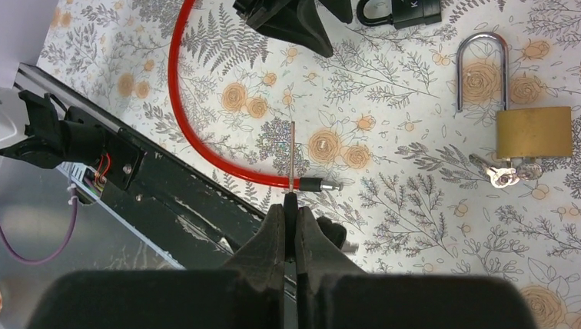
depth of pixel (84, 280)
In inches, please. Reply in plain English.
Seen from the camera, pixel (84, 280) lies at a depth of 1.3 in.
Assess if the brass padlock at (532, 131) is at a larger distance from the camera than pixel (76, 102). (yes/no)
No
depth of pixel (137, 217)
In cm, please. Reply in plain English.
In this image, the depth of pixel (137, 217) is roughly 50.4 cm.
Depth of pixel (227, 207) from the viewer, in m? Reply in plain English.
In this image, the depth of pixel (227, 207) is roughly 0.442 m.
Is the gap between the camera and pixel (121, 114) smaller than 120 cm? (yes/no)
Yes
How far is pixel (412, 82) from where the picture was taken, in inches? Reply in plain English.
The distance from the camera to pixel (412, 82) is 14.1 in.
